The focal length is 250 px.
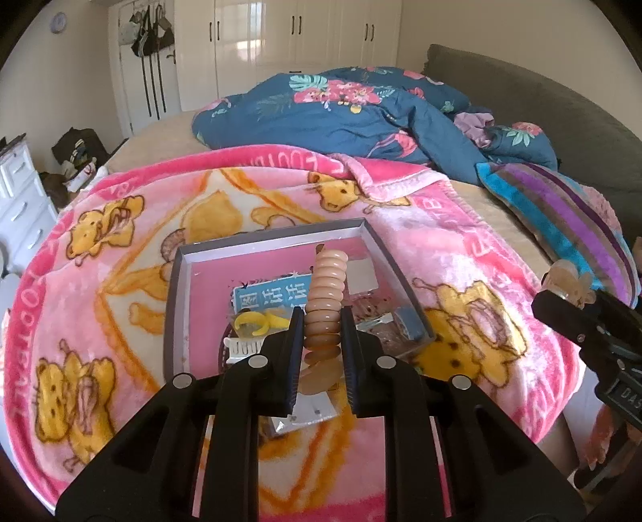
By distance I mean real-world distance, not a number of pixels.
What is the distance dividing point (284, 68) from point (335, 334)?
8.852ft

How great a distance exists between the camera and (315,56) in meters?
1.928

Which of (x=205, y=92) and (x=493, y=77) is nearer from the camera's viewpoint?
(x=493, y=77)

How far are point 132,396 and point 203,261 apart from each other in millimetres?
231

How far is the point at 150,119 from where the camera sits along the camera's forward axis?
2.225 meters

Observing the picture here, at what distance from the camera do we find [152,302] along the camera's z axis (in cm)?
29.5

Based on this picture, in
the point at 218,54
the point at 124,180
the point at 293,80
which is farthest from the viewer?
the point at 218,54

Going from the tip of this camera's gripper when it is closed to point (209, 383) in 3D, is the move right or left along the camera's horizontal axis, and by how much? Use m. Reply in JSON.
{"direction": "left", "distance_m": 0.038}

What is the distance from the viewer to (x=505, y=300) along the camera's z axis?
0.327 m

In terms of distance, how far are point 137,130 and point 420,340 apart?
361.5 cm

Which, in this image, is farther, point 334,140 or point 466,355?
point 334,140

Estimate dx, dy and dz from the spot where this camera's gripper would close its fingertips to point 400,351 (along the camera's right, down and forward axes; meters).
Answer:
(0.089, 0.072, 0.120)

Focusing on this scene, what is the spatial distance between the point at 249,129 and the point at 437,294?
0.565 m

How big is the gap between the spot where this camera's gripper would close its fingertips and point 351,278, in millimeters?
210

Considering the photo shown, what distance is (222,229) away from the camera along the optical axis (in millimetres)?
416

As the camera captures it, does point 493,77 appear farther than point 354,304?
Yes

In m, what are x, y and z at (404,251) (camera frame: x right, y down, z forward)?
(0.137, -0.007, 0.390)

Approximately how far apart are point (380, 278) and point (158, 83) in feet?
10.934

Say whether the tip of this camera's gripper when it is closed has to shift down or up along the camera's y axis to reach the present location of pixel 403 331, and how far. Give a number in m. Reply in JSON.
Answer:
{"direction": "down", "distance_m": 0.054}

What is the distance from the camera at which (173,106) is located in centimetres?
223.4

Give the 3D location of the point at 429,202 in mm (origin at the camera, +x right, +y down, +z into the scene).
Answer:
(247, -121, 512)

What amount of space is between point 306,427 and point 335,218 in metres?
0.346

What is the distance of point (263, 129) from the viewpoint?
539mm

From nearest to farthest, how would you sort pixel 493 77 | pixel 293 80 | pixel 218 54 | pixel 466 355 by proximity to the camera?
pixel 466 355
pixel 293 80
pixel 493 77
pixel 218 54

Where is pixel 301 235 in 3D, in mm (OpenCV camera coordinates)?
(-31, -31, 387)

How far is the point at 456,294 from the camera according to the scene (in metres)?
0.338

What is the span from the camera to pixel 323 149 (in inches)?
21.06
